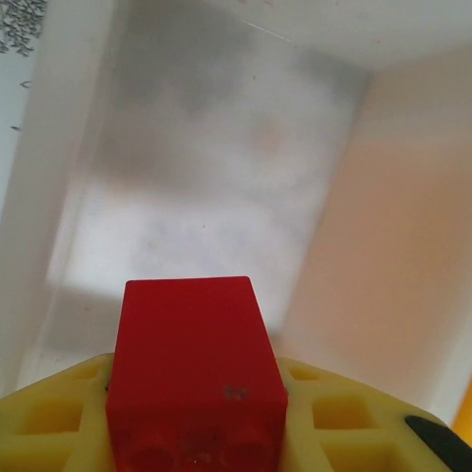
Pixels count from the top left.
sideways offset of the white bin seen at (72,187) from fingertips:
0.046 m left
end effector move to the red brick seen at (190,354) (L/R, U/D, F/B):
0.001 m left, 0.018 m up, 0.012 m back
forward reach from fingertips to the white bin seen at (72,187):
0.068 m
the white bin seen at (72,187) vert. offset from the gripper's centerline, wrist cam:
0.026 m up
